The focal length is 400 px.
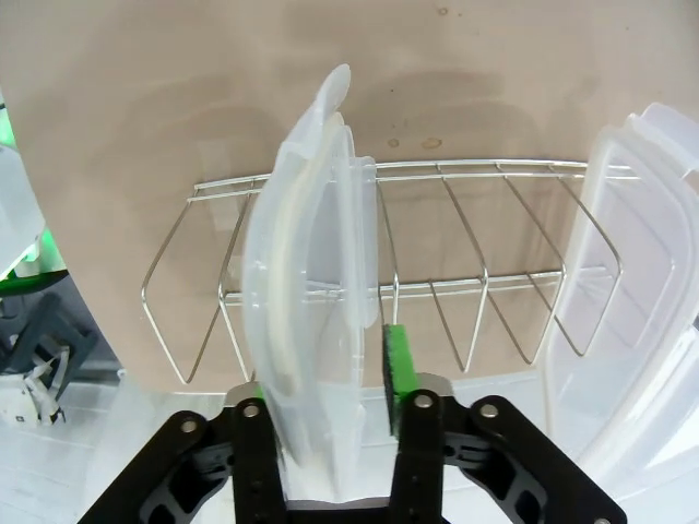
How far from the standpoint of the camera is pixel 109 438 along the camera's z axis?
4.458 ft

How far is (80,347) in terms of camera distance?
150.6cm

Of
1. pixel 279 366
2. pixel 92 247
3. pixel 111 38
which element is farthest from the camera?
pixel 92 247

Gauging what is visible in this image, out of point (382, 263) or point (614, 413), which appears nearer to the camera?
point (614, 413)

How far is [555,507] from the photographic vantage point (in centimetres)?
6.7

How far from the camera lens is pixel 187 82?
197mm

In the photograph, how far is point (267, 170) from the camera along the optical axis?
231 mm

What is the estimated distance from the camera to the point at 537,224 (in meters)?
0.253

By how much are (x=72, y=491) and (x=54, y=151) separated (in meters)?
1.710

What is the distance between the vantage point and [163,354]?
32.5 cm

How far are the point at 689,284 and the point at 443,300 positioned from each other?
198 millimetres

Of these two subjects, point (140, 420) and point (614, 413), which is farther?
point (140, 420)

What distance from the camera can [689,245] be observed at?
3.95 inches

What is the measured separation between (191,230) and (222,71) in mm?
109

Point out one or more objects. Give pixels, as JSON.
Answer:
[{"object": "wire rack", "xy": [481, 166]}]

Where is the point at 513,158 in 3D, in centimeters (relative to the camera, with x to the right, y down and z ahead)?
(10.0, -6.9, 22.8)

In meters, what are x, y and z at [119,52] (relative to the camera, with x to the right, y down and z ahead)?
(-0.139, -0.128, 0.181)

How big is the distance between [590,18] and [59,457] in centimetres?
213.5
